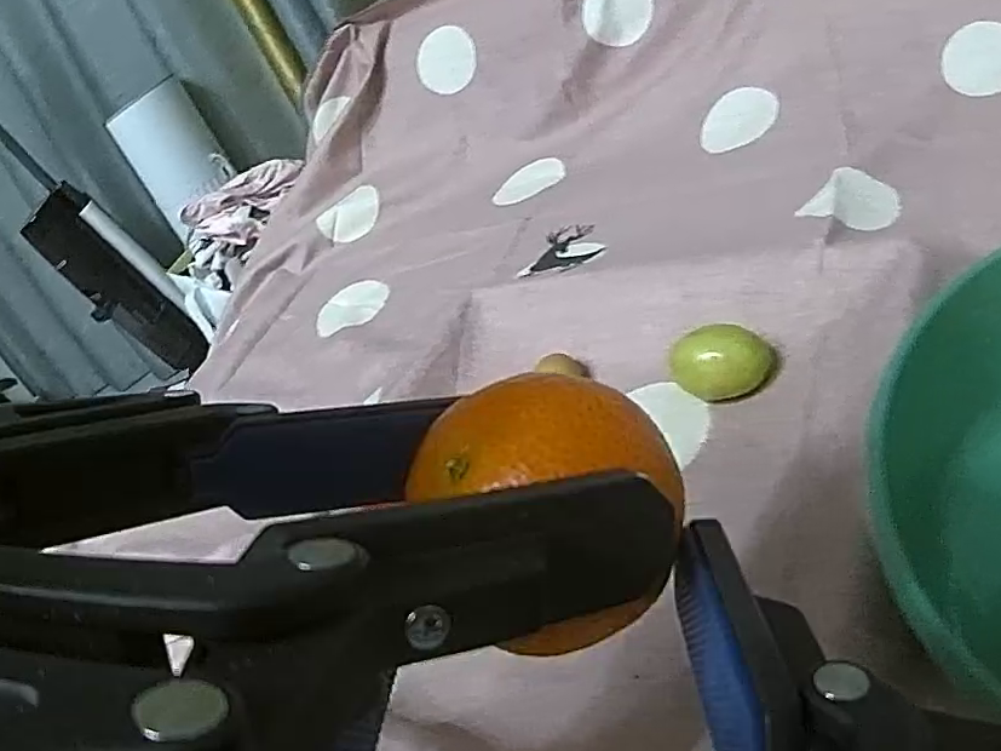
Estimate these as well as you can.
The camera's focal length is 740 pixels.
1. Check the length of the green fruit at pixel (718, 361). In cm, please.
5.0 cm.
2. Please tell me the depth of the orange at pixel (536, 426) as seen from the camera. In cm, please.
10.7 cm.
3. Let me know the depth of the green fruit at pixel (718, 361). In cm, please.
33.2 cm.
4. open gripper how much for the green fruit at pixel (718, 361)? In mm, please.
35 mm.
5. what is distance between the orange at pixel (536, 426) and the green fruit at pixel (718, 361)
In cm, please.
23.8 cm.
